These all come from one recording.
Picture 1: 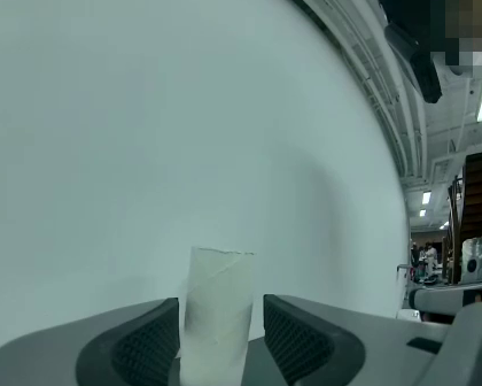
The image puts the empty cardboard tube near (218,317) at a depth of 7.5 centimetres.
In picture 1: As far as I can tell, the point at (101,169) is 10.9 centimetres from the camera.
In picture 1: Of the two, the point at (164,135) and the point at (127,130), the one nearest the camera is the point at (127,130).
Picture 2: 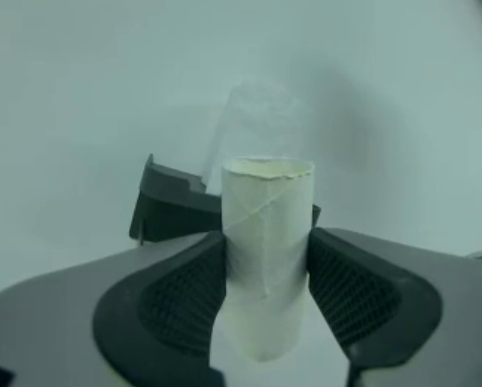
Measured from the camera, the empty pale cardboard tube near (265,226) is 9.0 centimetres away.
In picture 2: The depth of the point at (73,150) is 20.9 centimetres.
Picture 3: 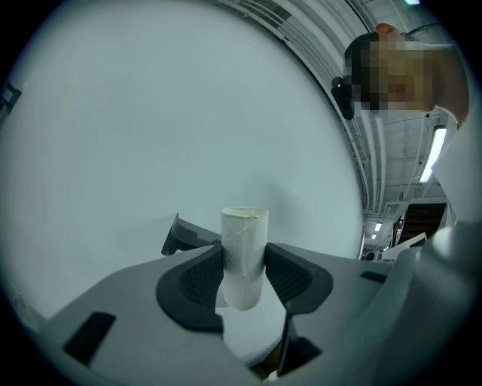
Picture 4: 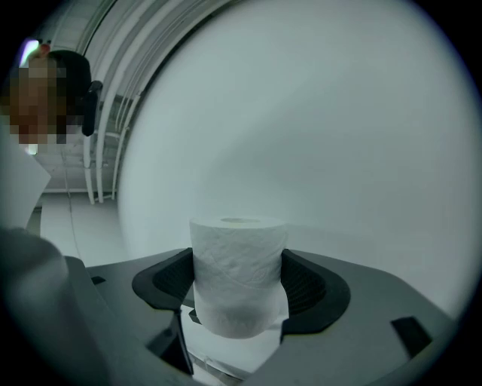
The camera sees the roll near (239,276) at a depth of 6.5 centimetres.
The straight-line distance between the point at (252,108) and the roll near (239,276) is 24.9 centimetres.
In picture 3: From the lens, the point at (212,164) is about 26.5 centimetres away.
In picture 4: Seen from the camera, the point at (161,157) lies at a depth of 37.0 centimetres.
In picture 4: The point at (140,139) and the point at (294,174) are 91.2 centimetres apart.
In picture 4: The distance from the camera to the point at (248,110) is 19.2 centimetres.
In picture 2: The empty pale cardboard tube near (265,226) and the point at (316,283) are 3.7 centimetres apart.
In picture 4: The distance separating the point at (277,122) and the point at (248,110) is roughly 7.0 centimetres.
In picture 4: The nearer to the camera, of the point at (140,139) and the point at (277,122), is the point at (277,122).
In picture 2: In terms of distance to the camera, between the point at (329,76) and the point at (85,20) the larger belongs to the point at (329,76).
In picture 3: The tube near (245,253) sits 8.6 centimetres from the camera.
